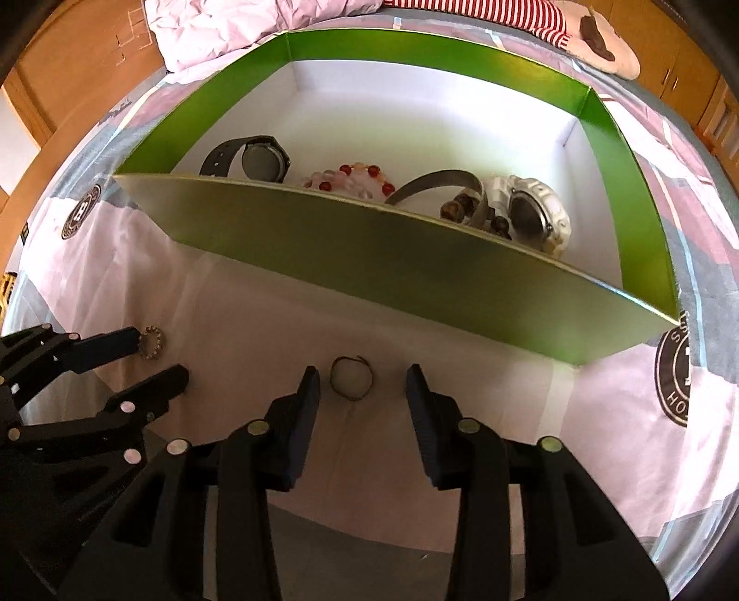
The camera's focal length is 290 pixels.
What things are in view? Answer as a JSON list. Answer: ["green box", "black watch", "white watch", "beaded bracelet", "dark band", "thin ring", "beaded ring", "black grippers", "bedding", "wooden furniture"]
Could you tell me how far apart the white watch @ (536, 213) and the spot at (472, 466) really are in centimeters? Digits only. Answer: 11.7
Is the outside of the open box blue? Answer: No, it's green.
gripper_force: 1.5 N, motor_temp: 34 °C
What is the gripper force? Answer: 1.5 N
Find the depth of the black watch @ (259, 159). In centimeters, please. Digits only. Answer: 15.4
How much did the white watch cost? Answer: I can't tell its price from the photo.
